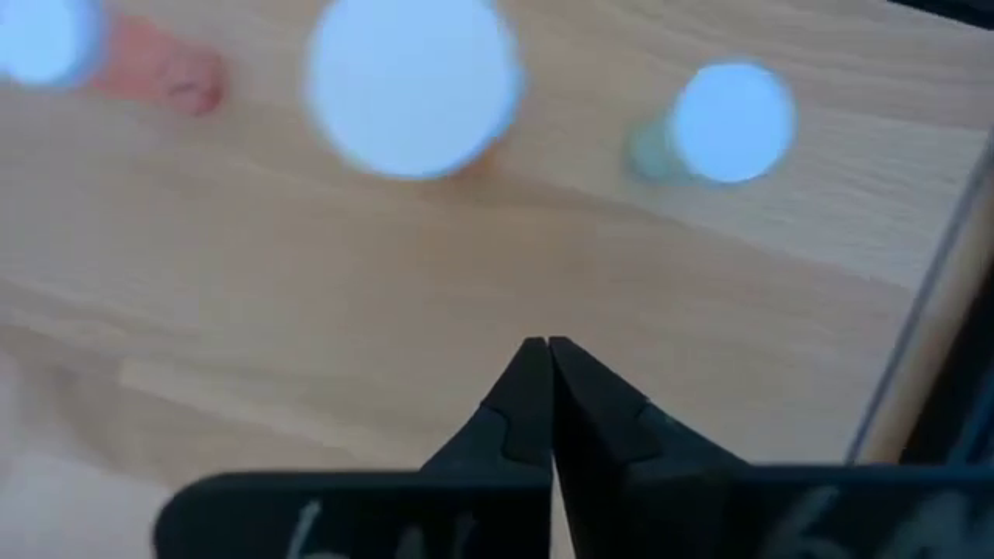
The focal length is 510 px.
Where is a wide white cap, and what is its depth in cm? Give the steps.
Position in the image: (733, 118)
Edges: (671, 121), (794, 121)
Span in the image = 794 - 671 = 123 px
True span ≈ 2.7 cm
Distance from the camera = focal length * true span / span in the image = 510 * 2.7 / 123 = 11.2 cm
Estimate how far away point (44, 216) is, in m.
0.187
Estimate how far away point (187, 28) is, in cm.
17.3
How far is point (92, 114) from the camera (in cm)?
18.0
